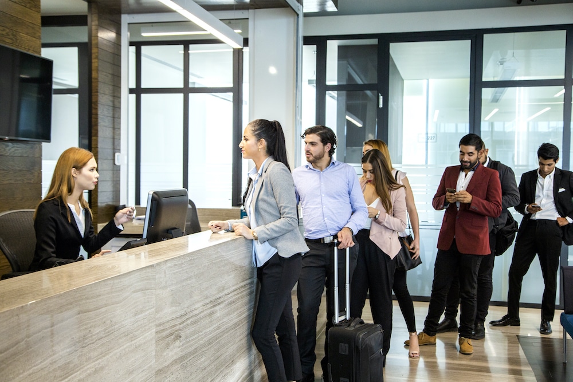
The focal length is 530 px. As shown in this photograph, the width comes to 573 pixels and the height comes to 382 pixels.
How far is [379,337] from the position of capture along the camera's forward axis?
119 inches

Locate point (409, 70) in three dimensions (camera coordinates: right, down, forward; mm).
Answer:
(1407, -1377, 6074)

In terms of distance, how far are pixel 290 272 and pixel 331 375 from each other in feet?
2.39

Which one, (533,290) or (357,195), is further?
(533,290)

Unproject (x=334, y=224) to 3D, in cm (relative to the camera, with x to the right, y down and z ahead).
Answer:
(29, 20, 322)

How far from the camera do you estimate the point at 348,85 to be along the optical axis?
6160 millimetres

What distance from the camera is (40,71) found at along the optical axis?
4719 mm

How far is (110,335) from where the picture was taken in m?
1.58

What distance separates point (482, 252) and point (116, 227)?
268 cm

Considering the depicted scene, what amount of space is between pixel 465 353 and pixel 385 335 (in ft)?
3.04

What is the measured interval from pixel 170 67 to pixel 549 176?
4345 millimetres

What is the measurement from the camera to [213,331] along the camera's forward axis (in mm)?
2379

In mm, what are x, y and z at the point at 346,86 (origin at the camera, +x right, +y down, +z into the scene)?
(698, -1204, 6156)

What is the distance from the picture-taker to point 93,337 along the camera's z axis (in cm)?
149

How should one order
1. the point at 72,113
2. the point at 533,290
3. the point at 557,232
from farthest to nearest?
the point at 72,113 > the point at 533,290 > the point at 557,232

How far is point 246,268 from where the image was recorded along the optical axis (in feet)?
9.20

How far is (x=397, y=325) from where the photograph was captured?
16.5ft

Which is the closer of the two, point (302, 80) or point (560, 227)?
point (560, 227)

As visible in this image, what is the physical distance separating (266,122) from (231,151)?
143 inches

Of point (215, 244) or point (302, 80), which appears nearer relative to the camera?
point (215, 244)

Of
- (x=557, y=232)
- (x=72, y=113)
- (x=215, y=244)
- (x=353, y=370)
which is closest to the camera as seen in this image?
(x=215, y=244)

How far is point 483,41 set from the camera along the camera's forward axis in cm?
587

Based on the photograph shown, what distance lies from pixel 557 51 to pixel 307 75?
107 inches
